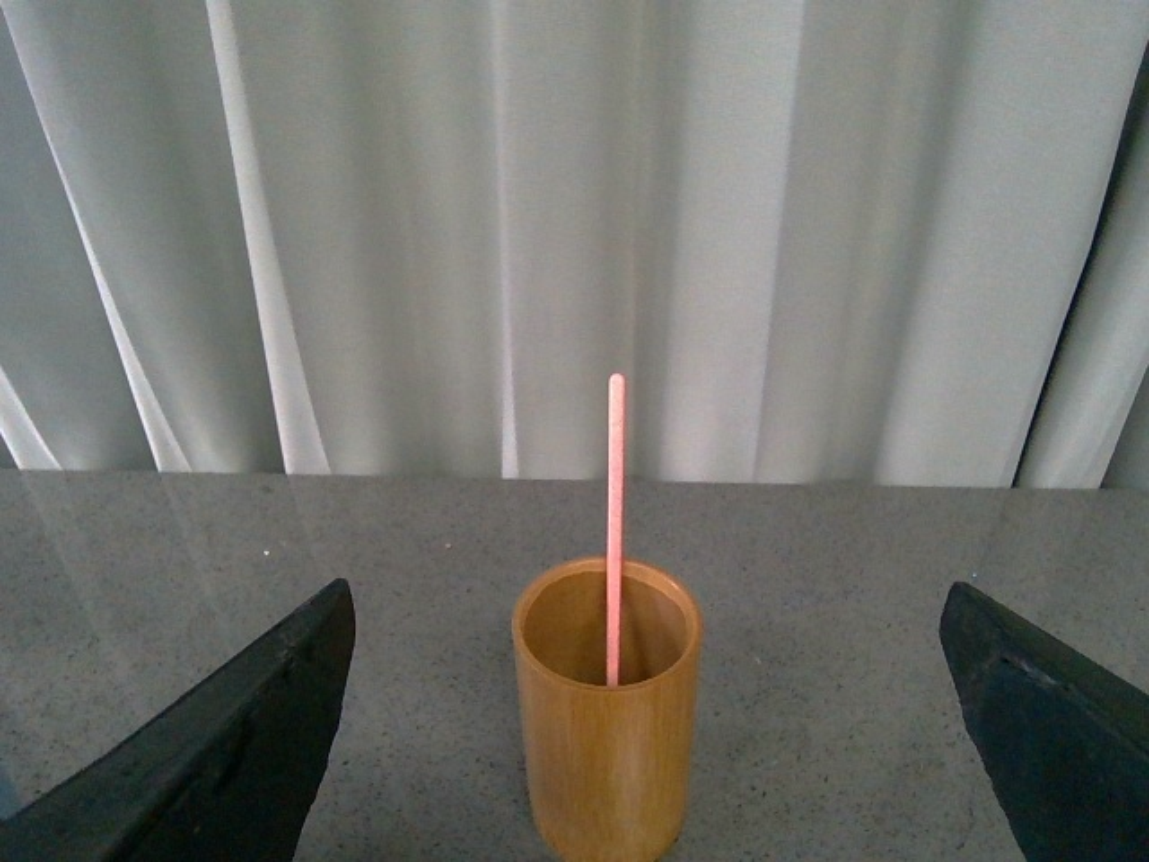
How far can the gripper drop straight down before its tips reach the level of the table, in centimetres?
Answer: about 28.8 centimetres
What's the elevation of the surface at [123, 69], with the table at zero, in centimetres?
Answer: about 33.7 centimetres
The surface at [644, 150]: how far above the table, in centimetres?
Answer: about 27.8 centimetres
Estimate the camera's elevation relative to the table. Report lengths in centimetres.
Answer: about 35.7 centimetres
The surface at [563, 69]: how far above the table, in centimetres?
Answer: about 33.4 centimetres
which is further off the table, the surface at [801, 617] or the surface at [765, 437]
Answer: the surface at [765, 437]
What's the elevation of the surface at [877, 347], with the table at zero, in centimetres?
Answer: about 12.1 centimetres
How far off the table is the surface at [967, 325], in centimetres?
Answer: about 15.0 centimetres
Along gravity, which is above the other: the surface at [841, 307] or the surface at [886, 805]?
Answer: the surface at [841, 307]
